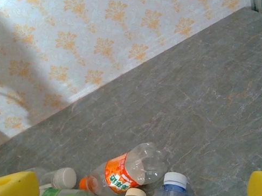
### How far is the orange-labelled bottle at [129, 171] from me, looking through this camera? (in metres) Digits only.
0.313

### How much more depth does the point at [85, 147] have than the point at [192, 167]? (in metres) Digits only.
0.152

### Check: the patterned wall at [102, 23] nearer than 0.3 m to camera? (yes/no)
no

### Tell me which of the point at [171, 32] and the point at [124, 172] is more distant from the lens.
point at [171, 32]

